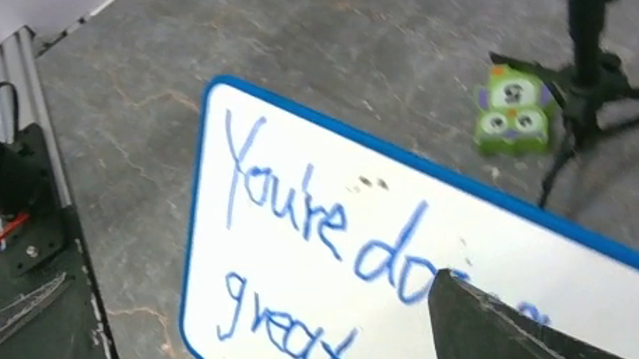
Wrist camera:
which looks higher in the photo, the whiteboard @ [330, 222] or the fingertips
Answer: The whiteboard @ [330, 222].
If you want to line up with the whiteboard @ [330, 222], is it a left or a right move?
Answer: Right.
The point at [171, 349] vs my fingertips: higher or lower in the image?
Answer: Lower.
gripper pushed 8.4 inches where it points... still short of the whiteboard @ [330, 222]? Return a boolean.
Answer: False
